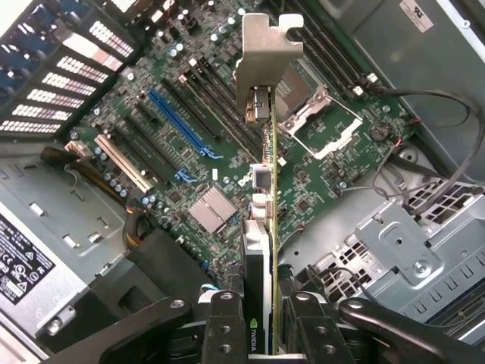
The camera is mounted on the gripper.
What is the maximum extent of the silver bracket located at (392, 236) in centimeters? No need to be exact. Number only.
9
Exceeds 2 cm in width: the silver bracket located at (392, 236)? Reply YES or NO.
YES
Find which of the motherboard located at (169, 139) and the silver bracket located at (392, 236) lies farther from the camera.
motherboard
